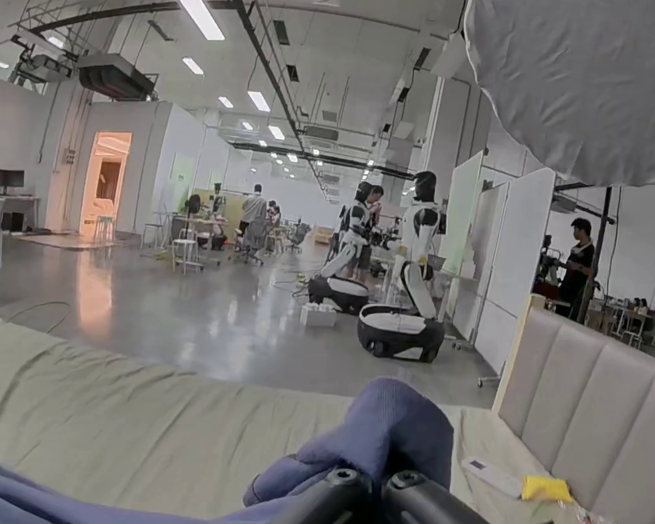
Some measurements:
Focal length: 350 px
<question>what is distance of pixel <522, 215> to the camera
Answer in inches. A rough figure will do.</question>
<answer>104 in</answer>
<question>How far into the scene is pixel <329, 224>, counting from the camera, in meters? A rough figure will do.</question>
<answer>6.82 m</answer>
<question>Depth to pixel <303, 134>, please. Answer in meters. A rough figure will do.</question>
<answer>7.27 m</answer>
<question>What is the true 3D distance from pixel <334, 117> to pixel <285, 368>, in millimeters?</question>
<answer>6757 mm</answer>
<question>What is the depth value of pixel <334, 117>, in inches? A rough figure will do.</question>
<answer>302 in</answer>
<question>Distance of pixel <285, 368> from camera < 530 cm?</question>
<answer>Yep</answer>
